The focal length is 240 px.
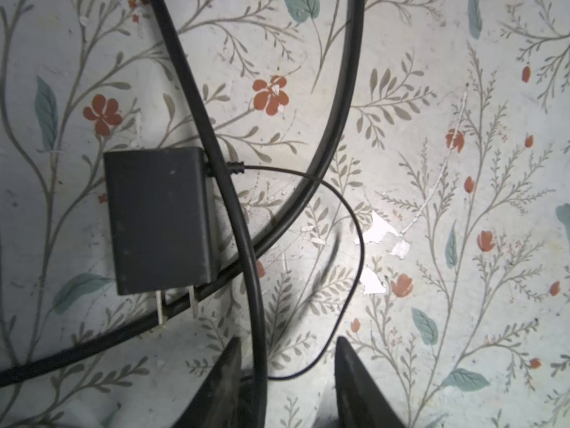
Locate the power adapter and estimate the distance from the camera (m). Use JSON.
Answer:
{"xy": [160, 218], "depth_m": 0.089}

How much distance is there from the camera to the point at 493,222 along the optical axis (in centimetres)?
13.8

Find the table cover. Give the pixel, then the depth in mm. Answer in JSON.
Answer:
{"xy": [464, 111], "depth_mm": 134}

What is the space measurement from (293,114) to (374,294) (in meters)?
0.097

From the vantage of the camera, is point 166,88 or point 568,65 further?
point 568,65

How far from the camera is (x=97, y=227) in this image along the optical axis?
0.355ft

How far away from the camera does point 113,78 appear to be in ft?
0.354

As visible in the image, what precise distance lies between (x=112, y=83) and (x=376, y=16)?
13.3 cm

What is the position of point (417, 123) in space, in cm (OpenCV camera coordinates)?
(7.2, -4.6, 13.0)

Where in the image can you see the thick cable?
(200, 111)

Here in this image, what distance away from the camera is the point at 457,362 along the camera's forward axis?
136 millimetres

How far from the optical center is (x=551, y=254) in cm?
14.4

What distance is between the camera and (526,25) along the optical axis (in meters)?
0.139

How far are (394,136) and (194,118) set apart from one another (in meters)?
0.100

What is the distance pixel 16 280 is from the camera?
10.4cm

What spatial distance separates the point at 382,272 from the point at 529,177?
0.349ft

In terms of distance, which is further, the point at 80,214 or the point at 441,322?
the point at 441,322

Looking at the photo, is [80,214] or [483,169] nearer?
[80,214]

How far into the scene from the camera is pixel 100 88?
107 mm

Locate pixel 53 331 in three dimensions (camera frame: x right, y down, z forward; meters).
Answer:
(-0.102, 0.048, 0.106)
